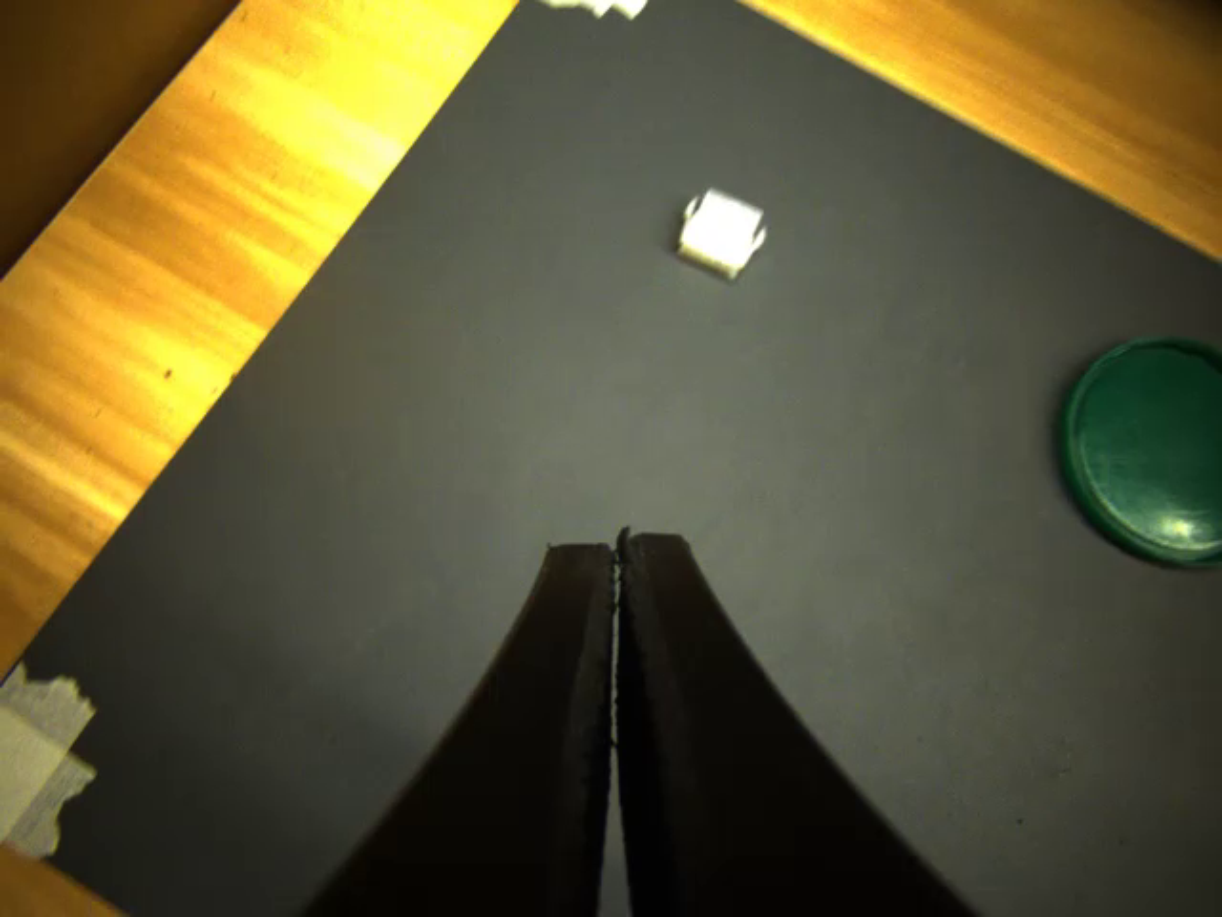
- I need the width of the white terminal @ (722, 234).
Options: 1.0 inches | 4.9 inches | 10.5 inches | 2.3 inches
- 1.0 inches
